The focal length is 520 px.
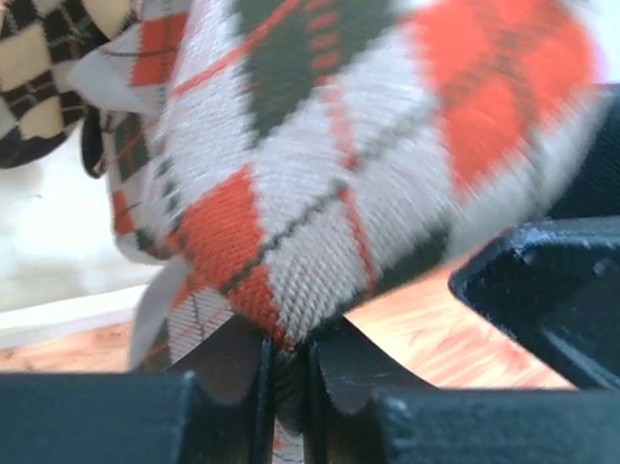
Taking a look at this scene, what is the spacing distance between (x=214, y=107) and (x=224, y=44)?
14 millimetres

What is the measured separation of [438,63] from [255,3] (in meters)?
0.038

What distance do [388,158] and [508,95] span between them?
0.026 meters

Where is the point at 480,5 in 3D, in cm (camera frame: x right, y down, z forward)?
(3.1, -4.1, 9.3)

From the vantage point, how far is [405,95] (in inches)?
3.60

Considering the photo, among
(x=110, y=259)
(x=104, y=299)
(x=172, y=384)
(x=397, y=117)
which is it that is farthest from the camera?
(x=110, y=259)

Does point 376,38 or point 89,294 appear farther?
point 89,294

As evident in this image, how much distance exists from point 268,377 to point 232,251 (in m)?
0.027

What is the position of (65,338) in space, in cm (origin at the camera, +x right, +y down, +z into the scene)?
(-21.0, 9.1, 43.7)

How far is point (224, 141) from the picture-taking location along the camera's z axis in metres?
0.097

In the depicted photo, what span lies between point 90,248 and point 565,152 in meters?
0.456

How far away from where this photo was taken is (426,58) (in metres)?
0.092

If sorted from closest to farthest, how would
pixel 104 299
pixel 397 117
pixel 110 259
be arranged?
pixel 397 117 → pixel 104 299 → pixel 110 259

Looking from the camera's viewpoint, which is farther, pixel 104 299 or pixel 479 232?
pixel 104 299

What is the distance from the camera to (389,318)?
0.647 metres

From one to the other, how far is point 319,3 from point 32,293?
1.392 ft

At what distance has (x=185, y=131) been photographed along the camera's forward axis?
0.101 meters

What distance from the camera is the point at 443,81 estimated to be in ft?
0.302

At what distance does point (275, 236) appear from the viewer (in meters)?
0.093

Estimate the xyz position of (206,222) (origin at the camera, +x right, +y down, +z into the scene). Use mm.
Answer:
(-20, -2, 97)

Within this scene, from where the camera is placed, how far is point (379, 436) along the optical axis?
34 mm

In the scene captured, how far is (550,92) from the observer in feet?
0.313

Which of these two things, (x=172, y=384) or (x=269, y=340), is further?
(x=269, y=340)
